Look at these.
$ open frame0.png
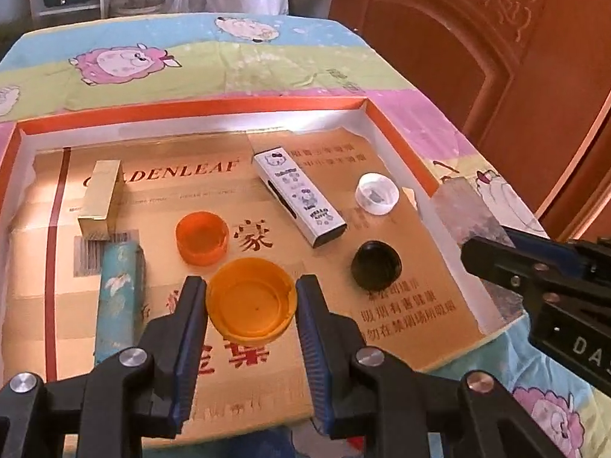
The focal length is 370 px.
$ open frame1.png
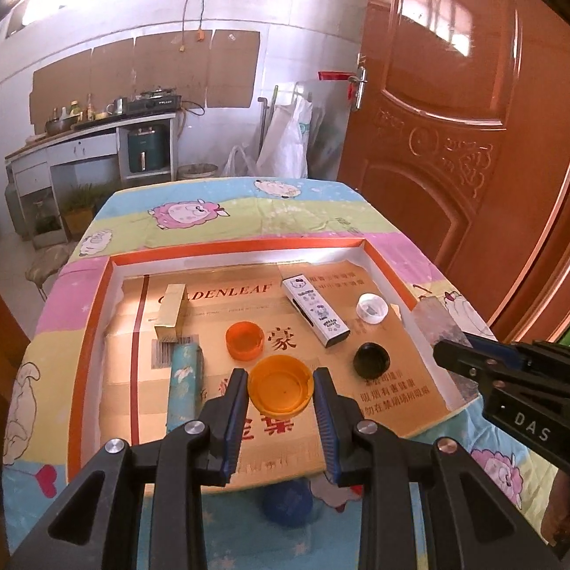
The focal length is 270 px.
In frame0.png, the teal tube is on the left.
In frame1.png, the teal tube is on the left.
